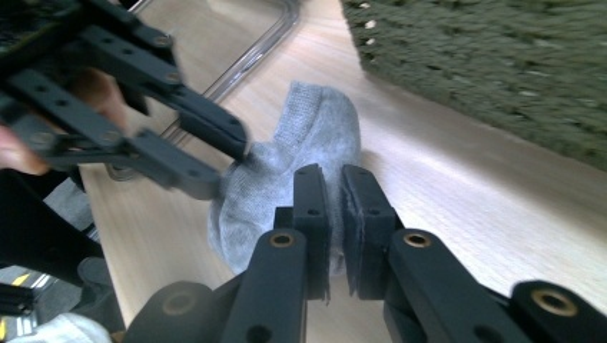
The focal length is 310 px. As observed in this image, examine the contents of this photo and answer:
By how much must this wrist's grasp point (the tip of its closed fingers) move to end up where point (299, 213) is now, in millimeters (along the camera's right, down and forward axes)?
(-10, 4, -39)

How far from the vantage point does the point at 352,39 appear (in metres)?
0.17

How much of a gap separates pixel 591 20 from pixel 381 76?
0.337 ft

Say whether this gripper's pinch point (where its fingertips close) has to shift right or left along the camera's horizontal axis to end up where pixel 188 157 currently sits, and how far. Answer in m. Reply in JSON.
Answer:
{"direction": "left", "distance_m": 0.056}

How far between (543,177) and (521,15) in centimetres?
6.4

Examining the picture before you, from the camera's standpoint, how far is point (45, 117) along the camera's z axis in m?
0.12

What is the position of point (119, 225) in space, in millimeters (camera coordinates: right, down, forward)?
(-128, 38, 216)

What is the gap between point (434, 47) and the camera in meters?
0.13

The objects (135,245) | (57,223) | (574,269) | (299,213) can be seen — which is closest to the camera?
(299,213)

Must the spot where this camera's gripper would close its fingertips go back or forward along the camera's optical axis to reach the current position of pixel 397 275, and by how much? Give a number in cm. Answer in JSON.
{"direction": "back", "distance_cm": 4.8}

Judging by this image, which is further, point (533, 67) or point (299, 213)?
point (533, 67)

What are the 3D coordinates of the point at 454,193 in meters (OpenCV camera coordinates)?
(0.065, 0.010, 0.134)

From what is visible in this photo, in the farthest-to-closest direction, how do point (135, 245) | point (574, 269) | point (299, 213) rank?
1. point (135, 245)
2. point (574, 269)
3. point (299, 213)

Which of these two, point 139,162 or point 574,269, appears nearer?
point 574,269

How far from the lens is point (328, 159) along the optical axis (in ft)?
0.39

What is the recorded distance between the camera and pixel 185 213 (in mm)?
195

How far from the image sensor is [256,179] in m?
0.13

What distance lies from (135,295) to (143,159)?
0.10m

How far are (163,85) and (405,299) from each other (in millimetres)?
136

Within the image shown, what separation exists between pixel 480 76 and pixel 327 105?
63mm

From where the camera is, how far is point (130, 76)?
0.489 feet

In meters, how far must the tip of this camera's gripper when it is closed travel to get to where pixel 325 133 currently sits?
0.03

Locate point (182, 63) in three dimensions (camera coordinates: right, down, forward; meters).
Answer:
(-0.115, -0.103, 0.297)

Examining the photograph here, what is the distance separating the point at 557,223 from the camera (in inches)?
4.45

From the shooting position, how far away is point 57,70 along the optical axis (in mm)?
144

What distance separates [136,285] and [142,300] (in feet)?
0.04
